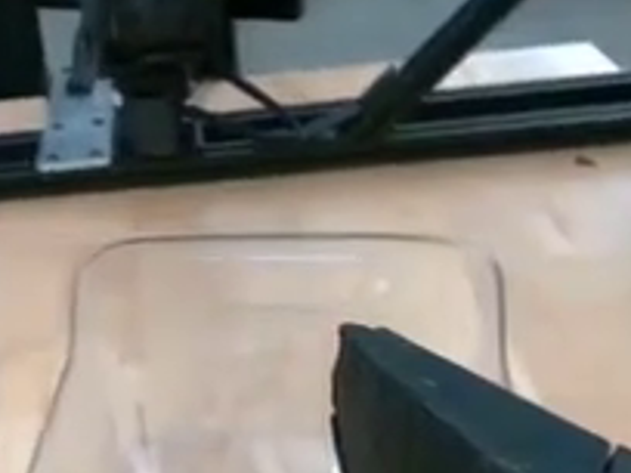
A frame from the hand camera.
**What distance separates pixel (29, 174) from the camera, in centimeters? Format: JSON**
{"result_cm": 65.6}

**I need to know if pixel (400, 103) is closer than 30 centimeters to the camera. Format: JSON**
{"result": false}

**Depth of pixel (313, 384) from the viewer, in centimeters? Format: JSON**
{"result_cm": 50.2}

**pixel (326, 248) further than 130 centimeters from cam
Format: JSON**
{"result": false}

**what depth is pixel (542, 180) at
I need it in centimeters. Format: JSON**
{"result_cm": 66.9}

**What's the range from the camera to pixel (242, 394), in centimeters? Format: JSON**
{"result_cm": 49.6}

